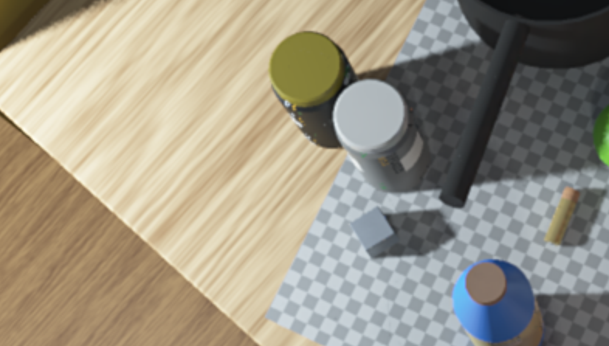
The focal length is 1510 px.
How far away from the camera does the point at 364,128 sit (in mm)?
1213

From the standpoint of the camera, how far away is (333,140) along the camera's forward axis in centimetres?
132.5

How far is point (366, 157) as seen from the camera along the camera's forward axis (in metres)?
1.227

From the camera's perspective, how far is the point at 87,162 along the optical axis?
1.403 metres

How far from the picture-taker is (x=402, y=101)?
121.3cm
